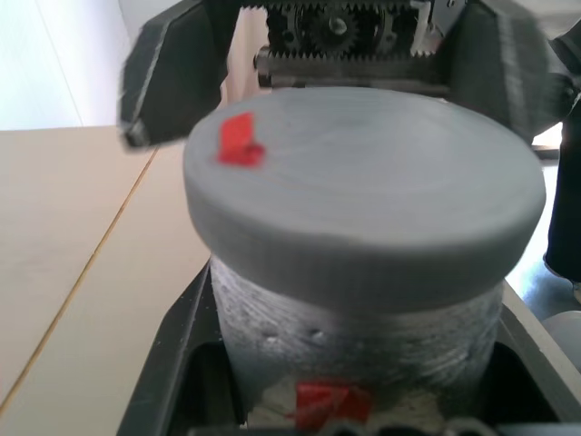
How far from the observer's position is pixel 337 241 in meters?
0.049

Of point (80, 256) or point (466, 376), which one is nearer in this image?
point (466, 376)

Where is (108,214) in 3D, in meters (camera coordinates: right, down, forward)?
(-0.210, -0.004, 0.406)

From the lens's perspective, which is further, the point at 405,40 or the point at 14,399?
the point at 14,399

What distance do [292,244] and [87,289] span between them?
1.054ft

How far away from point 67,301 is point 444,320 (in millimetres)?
330

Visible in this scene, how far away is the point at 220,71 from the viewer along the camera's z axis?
4.32 inches

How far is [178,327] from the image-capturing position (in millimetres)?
63

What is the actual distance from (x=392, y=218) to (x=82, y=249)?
0.381 meters

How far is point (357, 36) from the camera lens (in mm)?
105

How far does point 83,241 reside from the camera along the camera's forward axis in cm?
36.8

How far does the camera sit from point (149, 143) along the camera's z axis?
0.069m

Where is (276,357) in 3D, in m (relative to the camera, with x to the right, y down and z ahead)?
(-0.002, 0.022, 0.057)

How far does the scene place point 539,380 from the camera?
0.190 feet

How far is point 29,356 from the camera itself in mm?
258

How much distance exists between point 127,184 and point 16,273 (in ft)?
0.558

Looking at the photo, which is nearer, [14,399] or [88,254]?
[14,399]

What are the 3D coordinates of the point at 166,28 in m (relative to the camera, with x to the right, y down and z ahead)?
(-0.026, -0.039, 0.072)

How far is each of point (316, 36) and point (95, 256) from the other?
0.325 metres

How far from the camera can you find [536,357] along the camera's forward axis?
0.061 metres

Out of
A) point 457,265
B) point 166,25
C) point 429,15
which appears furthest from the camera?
point 429,15

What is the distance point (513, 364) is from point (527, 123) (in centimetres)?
4.3

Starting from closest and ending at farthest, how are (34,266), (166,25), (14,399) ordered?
(166,25) → (14,399) → (34,266)
